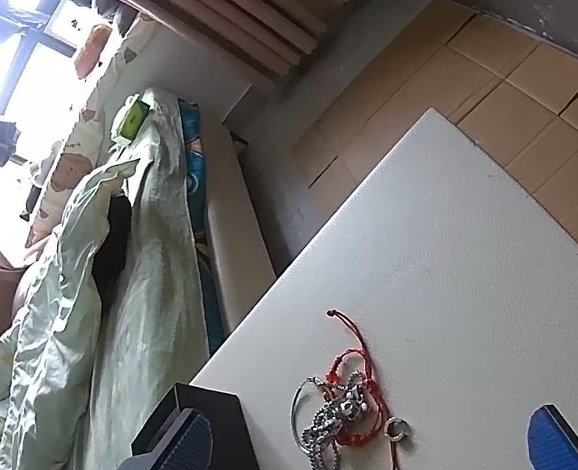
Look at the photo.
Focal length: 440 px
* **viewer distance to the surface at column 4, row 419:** 1.220 m
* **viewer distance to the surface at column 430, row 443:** 0.197 m
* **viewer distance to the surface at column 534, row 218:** 0.197 m
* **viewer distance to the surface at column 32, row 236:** 1.866 m
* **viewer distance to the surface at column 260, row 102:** 1.772 m
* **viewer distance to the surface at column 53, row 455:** 0.774 m
